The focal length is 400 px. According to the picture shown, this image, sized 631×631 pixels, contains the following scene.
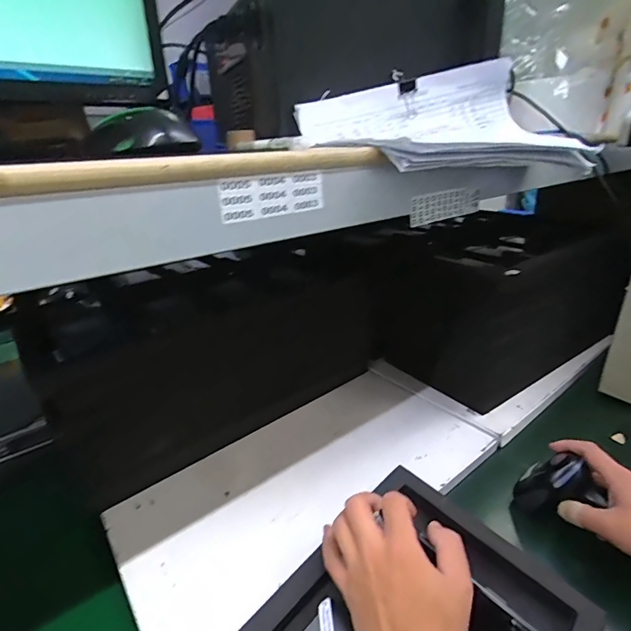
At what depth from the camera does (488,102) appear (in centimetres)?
49.3

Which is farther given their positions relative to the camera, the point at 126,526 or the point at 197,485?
the point at 197,485

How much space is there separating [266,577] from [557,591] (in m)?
0.275

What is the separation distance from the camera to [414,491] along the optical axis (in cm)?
46.3

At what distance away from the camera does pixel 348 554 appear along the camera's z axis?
34.2 cm

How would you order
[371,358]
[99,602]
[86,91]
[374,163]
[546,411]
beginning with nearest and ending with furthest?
[374,163] < [99,602] < [86,91] < [546,411] < [371,358]

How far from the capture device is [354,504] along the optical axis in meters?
0.363

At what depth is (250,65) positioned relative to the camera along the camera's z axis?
0.517m

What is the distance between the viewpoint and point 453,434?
1.942 ft

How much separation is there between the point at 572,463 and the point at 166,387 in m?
0.515

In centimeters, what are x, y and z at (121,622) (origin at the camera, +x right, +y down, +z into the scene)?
(-18.0, 28.5, 37.1)

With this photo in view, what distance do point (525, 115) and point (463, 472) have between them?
51.2cm

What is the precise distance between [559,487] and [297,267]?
0.524 metres

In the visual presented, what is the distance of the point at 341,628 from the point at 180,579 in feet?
0.558

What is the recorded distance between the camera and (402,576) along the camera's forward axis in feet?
1.016

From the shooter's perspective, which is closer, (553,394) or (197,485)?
(197,485)

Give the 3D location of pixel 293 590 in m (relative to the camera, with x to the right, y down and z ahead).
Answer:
(-0.020, 0.243, 0.353)

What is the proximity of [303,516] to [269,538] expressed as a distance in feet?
0.148

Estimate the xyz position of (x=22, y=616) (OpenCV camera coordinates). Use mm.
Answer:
(-439, 451, 598)

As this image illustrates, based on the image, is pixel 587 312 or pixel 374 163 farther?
pixel 587 312

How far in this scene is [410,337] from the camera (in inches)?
28.82

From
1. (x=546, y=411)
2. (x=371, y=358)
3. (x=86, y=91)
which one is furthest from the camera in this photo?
(x=371, y=358)

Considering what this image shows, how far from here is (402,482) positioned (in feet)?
1.557
